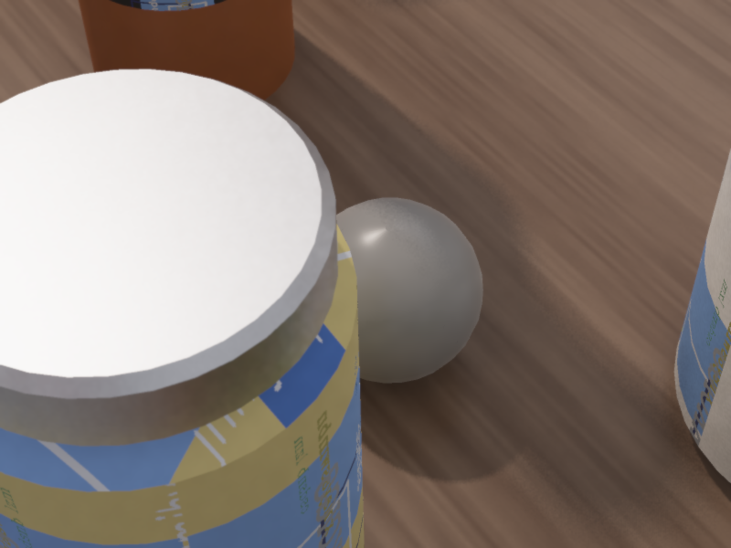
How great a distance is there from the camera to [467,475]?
0.301 m

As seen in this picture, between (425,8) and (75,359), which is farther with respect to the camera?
(425,8)

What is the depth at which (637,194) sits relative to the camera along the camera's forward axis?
0.357 metres

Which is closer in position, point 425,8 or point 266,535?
point 266,535

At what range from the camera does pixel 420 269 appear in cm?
28.8

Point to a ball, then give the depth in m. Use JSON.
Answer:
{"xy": [410, 288], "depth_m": 0.287}

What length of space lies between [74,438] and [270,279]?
0.110 feet

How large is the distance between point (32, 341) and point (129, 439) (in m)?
0.018

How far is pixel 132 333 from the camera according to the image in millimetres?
174

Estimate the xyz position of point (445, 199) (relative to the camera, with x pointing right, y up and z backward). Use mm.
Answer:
(21, 20, -357)

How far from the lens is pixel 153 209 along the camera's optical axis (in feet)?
0.618

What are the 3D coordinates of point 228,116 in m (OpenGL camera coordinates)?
(-0.021, 0.024, -0.201)

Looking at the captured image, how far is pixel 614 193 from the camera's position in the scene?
35.7cm

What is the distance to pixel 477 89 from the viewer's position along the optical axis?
385 millimetres

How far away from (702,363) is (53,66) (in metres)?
0.213

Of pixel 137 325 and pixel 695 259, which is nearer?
pixel 137 325

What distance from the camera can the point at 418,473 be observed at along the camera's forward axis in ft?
0.988

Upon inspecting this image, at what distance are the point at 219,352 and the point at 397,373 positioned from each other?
128 mm
